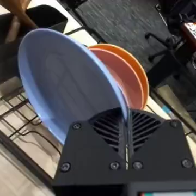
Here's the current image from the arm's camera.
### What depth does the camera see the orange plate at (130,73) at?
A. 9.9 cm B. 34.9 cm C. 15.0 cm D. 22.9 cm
B

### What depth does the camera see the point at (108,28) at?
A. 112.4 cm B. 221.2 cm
B

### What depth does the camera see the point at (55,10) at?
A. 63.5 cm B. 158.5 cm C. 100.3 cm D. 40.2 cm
D

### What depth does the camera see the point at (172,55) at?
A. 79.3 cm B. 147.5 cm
B

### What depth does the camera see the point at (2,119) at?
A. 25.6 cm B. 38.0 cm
B

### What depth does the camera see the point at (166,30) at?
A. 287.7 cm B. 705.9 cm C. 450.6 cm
A

